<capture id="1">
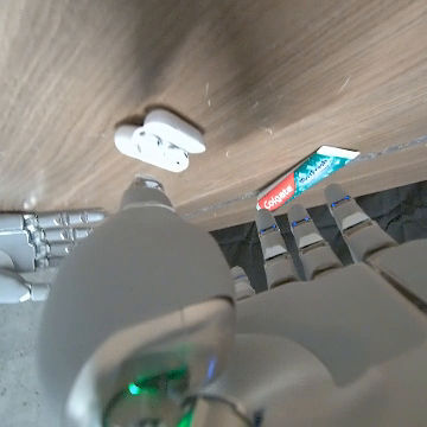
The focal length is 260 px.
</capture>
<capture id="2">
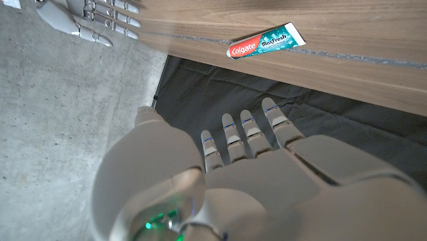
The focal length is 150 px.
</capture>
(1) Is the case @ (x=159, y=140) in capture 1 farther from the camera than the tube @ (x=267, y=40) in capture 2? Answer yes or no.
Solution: No.
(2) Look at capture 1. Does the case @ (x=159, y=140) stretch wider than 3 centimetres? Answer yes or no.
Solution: Yes.
